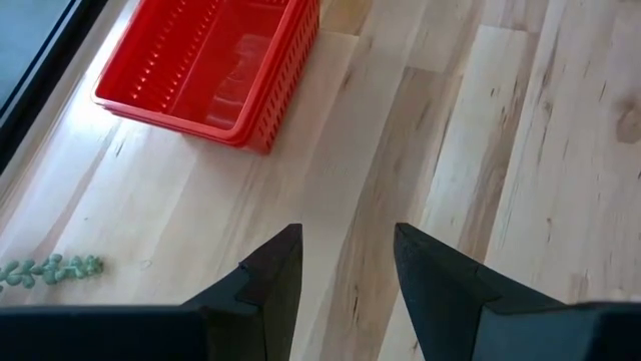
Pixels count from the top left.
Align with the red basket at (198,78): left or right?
That's left.
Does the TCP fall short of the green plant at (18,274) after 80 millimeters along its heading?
Yes.
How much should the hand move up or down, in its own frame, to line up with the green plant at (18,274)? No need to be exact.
Go 0.10 meters down.
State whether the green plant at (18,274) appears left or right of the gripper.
Left, as far as I can tell.
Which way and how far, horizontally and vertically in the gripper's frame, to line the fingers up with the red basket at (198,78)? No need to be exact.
You'd move 0.11 meters left and 0.05 meters up.
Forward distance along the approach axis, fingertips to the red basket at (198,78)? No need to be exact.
0.18 meters in the pointing direction.
